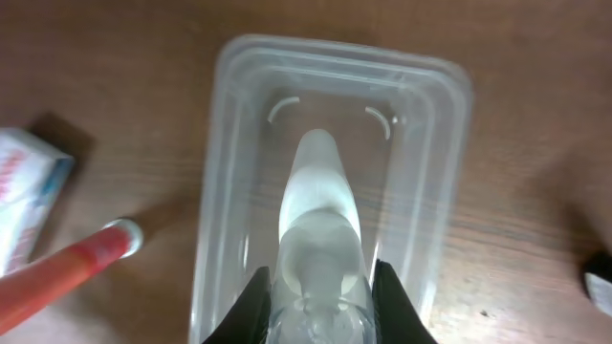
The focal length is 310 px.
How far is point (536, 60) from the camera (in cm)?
25.1
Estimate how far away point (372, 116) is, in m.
0.260
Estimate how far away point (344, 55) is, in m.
0.160
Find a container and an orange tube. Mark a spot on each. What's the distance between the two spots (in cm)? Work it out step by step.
Container: pixel (385, 96), depth ≈ 25.8 cm
Orange tube: pixel (39, 283), depth ≈ 18.7 cm
Difference across the image ≈ 26.3 cm
Depth difference = 25.8 - 18.7 = 7.1 cm
Total distance = √(difference across the image² + depth difference²) = √(26.3² + 7.1²) = 27.2 cm
